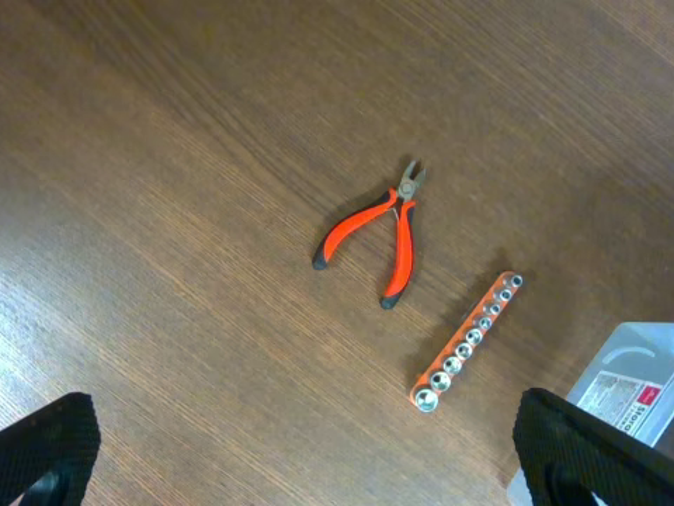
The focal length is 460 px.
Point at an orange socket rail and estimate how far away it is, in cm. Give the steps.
Location: (435, 381)
Edges: (416, 407), (513, 272)
Span in the image = √((513 − 416)² + (407 − 272)²) = 166 px
True span ≈ 12.1 cm
Distance = focal length × true span / span in the image = 460 × 12.1 / 166 = 33.5 cm
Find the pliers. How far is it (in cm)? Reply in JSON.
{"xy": [395, 201], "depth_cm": 34.2}
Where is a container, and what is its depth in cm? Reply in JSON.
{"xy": [666, 385], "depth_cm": 26.0}
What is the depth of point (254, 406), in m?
0.336
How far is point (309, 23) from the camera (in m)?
0.358
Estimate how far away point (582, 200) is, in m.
0.352
